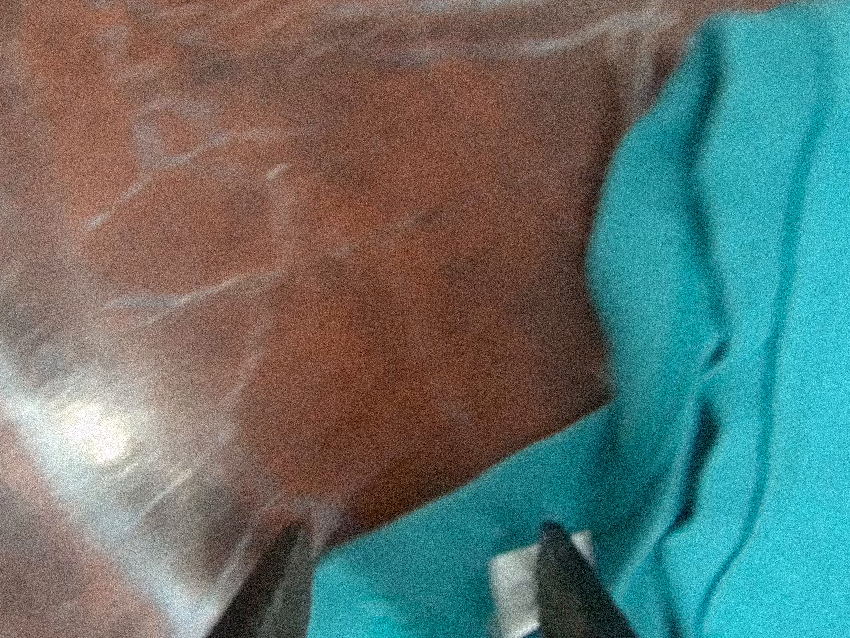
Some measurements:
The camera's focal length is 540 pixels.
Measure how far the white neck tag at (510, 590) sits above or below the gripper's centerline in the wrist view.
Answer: Go 0.010 m down.
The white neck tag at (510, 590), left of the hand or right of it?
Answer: Looks like right.
